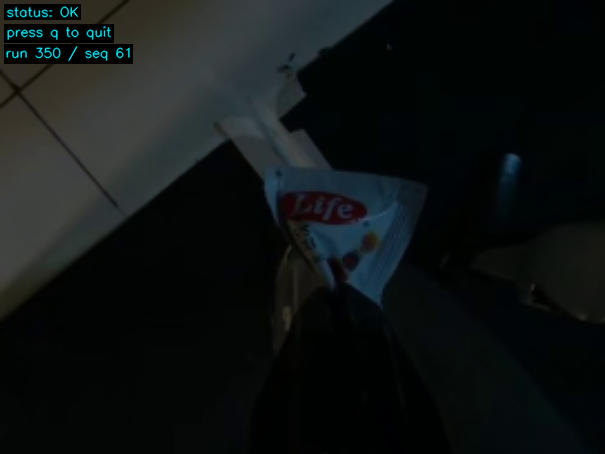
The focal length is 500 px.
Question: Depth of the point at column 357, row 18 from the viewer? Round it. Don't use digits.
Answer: Twenty-one inches

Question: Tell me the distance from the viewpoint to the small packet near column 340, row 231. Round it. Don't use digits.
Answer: Five inches

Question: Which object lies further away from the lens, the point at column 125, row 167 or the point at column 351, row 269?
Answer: The point at column 125, row 167

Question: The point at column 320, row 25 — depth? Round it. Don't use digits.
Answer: Twenty-one inches

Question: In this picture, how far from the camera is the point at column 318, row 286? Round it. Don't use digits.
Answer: Four inches

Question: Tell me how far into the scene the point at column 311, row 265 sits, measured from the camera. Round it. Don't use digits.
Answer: Five inches

